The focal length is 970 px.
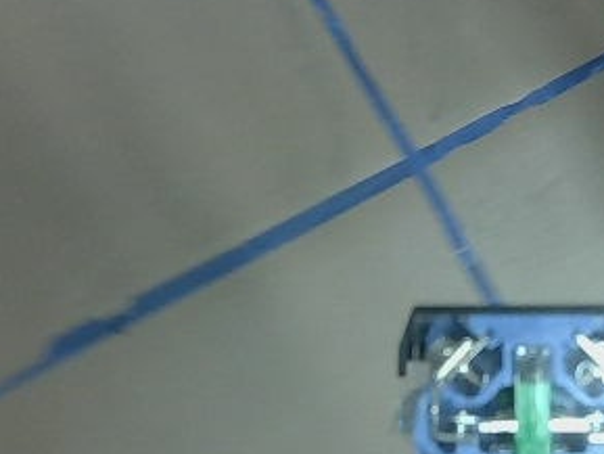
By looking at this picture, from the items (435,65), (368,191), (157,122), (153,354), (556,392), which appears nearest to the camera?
(556,392)

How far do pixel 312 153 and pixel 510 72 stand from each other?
0.162 meters

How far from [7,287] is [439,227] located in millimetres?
221

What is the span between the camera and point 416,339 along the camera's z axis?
0.149 m

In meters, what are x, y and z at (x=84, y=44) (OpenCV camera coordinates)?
(-0.094, -0.079, 0.446)

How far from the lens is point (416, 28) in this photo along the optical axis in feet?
1.807

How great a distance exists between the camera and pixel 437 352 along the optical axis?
0.477 ft

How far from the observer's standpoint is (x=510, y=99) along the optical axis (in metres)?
0.570

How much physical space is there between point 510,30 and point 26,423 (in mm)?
368

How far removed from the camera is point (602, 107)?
60.9cm

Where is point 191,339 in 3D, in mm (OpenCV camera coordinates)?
(-47, 48, 422)

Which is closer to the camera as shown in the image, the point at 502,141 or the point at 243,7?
the point at 243,7

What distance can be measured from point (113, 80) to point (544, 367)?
339 mm

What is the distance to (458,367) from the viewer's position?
14.3 centimetres

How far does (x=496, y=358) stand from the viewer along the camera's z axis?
5.66 inches

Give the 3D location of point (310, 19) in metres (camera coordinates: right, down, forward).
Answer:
(0.005, -0.107, 0.514)

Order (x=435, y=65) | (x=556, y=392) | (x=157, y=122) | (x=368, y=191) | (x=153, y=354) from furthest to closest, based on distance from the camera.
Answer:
1. (x=435, y=65)
2. (x=368, y=191)
3. (x=157, y=122)
4. (x=153, y=354)
5. (x=556, y=392)

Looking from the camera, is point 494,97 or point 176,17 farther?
point 494,97

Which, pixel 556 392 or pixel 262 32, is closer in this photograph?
pixel 556 392

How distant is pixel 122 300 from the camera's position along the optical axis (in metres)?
0.414

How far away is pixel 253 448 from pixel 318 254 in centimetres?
10.0

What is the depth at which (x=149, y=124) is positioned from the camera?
17.64 inches

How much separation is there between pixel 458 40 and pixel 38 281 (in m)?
0.285
